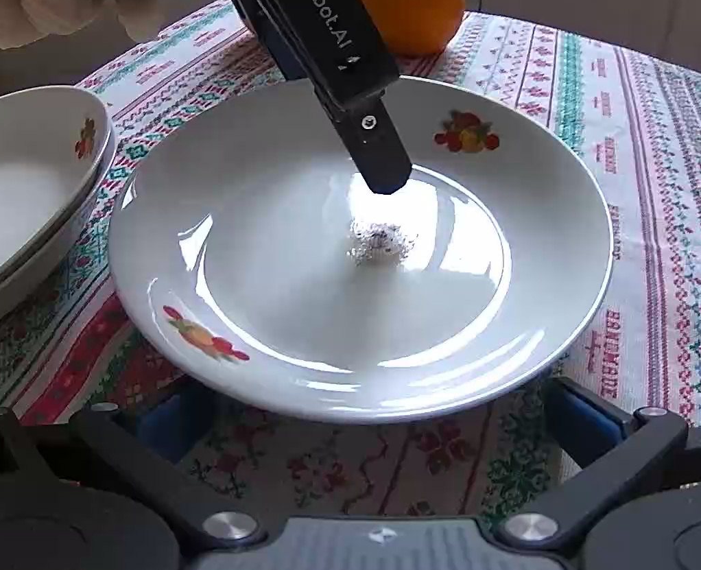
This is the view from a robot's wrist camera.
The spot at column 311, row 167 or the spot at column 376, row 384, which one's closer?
The spot at column 376, row 384.
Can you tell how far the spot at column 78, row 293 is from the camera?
Approx. 18.7 centimeters.
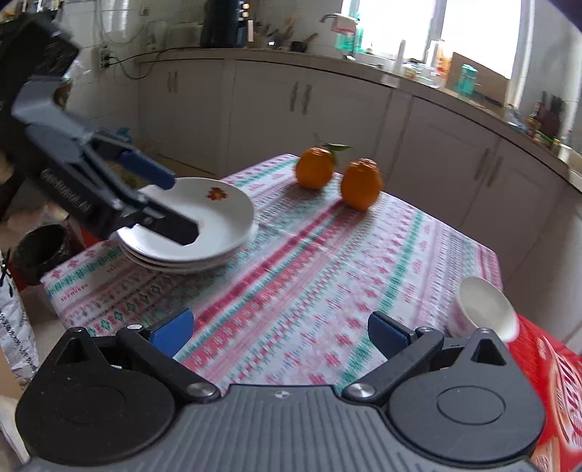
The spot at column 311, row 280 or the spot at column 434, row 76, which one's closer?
The spot at column 311, row 280.
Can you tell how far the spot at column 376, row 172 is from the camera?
Approx. 44.0 centimeters.
